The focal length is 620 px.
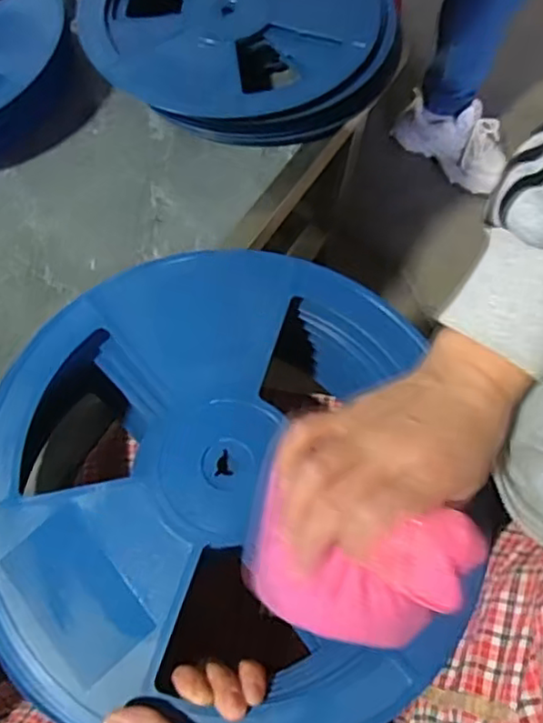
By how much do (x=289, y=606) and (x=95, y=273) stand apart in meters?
0.38

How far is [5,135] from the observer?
634 millimetres

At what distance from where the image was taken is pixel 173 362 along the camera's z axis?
1.388 ft

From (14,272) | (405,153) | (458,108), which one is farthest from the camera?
(405,153)

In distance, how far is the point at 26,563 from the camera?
368 mm

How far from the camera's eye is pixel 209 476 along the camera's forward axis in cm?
39.3

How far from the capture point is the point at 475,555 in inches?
12.03

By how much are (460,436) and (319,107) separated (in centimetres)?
43.0

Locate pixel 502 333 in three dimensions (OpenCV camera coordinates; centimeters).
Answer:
(12.2, -1.5, 34.7)

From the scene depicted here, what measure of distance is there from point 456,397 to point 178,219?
0.39 meters

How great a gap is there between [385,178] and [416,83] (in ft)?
0.62

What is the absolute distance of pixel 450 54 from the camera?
3.574 ft

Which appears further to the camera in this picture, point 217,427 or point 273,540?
point 217,427

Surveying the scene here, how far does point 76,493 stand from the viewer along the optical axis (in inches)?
15.05

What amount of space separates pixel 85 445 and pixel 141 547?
19.9cm

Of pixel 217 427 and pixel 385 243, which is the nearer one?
pixel 217 427

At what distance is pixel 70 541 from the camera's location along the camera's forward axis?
1.224 feet

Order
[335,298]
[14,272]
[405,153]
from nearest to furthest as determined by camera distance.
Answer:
[335,298], [14,272], [405,153]

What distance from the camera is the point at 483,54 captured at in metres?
1.08

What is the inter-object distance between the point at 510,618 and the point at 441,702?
0.06m

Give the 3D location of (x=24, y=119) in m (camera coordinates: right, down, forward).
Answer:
(-0.266, -0.261, 0.637)

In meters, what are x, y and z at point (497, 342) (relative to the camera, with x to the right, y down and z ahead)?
(0.120, -0.011, 0.347)

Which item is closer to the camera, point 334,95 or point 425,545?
point 425,545
